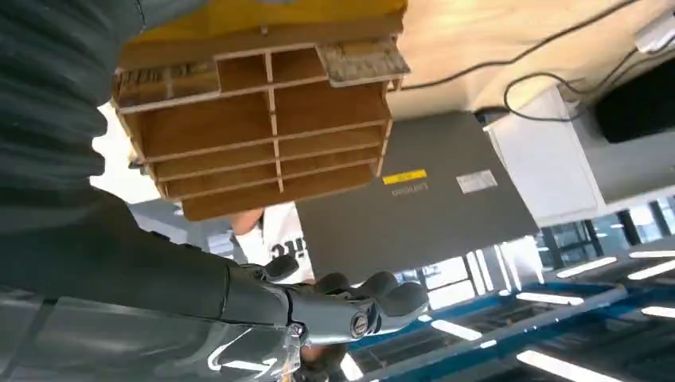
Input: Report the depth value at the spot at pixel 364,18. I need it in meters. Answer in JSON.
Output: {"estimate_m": 0.236}
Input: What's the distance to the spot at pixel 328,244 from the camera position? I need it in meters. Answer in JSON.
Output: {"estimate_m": 0.489}
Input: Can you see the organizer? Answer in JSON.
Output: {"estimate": true}
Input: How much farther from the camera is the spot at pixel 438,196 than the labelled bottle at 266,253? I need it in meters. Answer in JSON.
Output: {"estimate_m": null}
